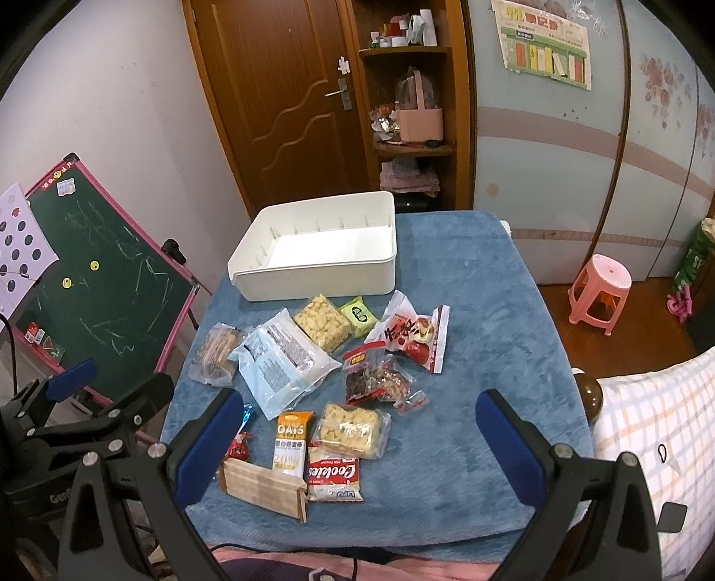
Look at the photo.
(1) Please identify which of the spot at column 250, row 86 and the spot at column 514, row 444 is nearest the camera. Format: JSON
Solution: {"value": "spot at column 514, row 444"}
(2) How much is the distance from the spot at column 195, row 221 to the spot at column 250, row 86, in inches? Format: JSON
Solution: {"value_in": 32.8}
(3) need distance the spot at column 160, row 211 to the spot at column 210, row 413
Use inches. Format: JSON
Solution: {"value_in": 50.5}
